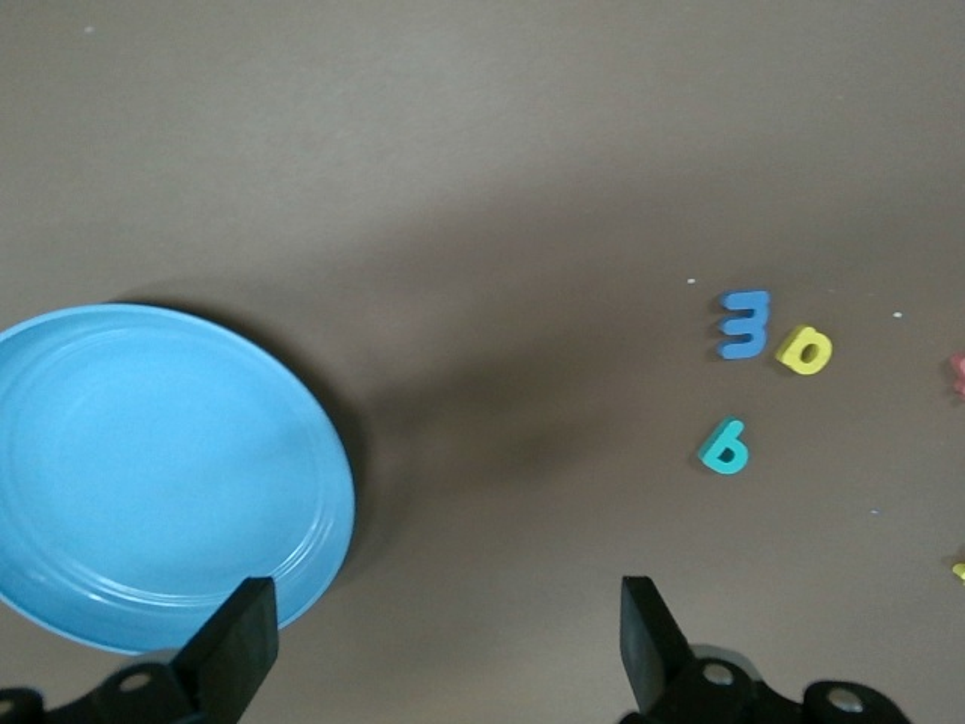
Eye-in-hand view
How far do the fingertips need to slide left or right to match up with the blue plate at <172, 466>?
left by 154 mm
